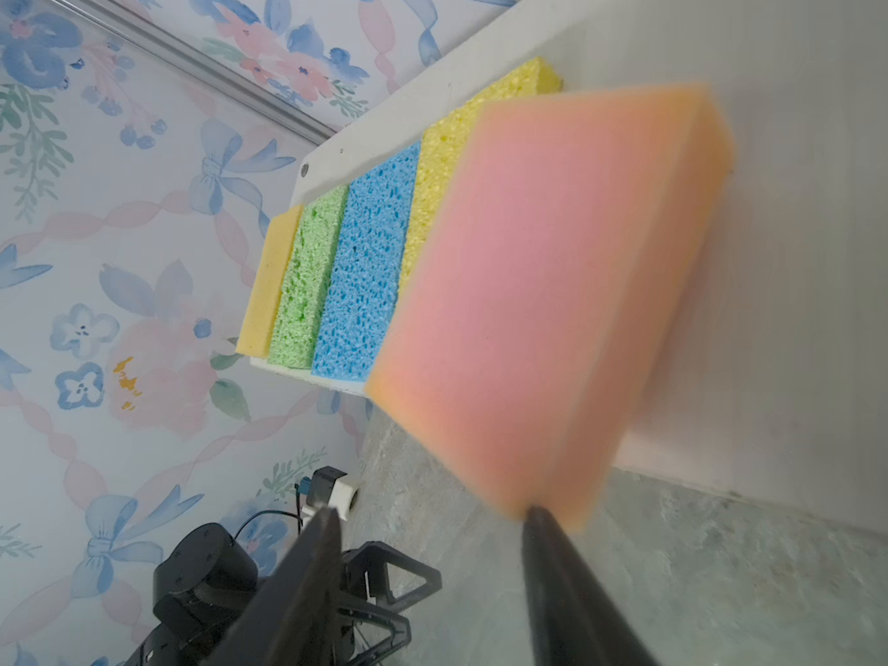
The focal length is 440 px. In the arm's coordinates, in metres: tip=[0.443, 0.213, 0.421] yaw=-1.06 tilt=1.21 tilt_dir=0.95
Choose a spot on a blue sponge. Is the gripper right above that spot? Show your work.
Blue sponge: pixel (361, 295)
Going straight down, the gripper lands at: (826, 551)
Gap right in the picture ≈ -0.099 m
Gap up in the picture ≈ 0.113 m
Picture right, in the arm's axes = (cos(yaw), sin(yaw)) = (cos(-1.06), sin(-1.06)) = (0.489, -0.872)
Picture up, in the arm's axes = (-sin(yaw), cos(yaw)) = (0.872, 0.489)
Move = gap right × picture right + gap up × picture up = -0.099 × (0.489, -0.872) + 0.113 × (0.872, 0.489) = (0.050, 0.142) m
Target = tip + move = (0.443, 0.213) + (0.050, 0.142) = (0.493, 0.355) m
Distance to move = √(0.050² + 0.142²) = 0.151 m
Lined up (within 0.02 m)? 0.151 ≥ 0.02, so no
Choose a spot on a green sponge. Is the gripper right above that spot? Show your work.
Green sponge: pixel (305, 281)
Going straight down, the gripper lands at: (826, 551)
Gap right in the picture ≈ -0.165 m
Gap up in the picture ≈ 0.150 m
Picture right, in the arm's axes = (cos(yaw), sin(yaw)) = (cos(-1.06), sin(-1.06)) = (0.489, -0.872)
Picture up, in the arm's axes = (-sin(yaw), cos(yaw)) = (0.872, 0.489)
Move = gap right × picture right + gap up × picture up = -0.165 × (0.489, -0.872) + 0.150 × (0.872, 0.489) = (0.050, 0.217) m
Target = tip + move = (0.443, 0.213) + (0.050, 0.217) = (0.493, 0.430) m
Distance to move = √(0.050² + 0.217²) = 0.223 m
Lined up (within 0.02 m)? 0.223 ≥ 0.02, so no
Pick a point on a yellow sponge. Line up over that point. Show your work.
Yellow sponge: pixel (279, 238)
Going straight down, the gripper lands at: (826, 551)
Gap right in the picture ≈ -0.217 m
Gap up in the picture ≈ 0.211 m
Picture right, in the arm's axes = (cos(yaw), sin(yaw)) = (cos(-1.06), sin(-1.06)) = (0.489, -0.872)
Picture up, in the arm's axes = (-sin(yaw), cos(yaw)) = (0.872, 0.489)
Move = gap right × picture right + gap up × picture up = -0.217 × (0.489, -0.872) + 0.211 × (0.872, 0.489) = (0.078, 0.292) m
Target = tip + move = (0.443, 0.213) + (0.078, 0.292) = (0.521, 0.505) m
Distance to move = √(0.078² + 0.292²) = 0.302 m
Lined up to begin with (within 0.02 m)? 0.302 ≥ 0.02, so no
